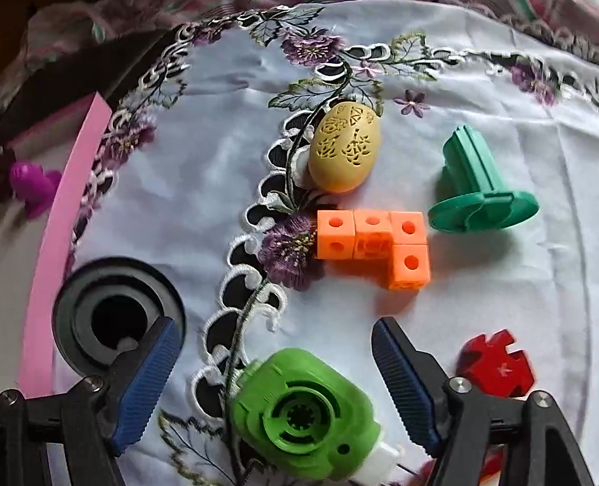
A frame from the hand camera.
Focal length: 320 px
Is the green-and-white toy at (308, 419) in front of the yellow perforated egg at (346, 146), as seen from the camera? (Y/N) Y
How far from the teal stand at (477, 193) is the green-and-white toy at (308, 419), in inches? 5.6 in
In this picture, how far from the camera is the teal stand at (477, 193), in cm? 15.2 cm
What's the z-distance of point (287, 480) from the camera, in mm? 129 mm
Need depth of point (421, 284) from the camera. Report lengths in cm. 16.0 cm
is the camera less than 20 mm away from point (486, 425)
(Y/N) N
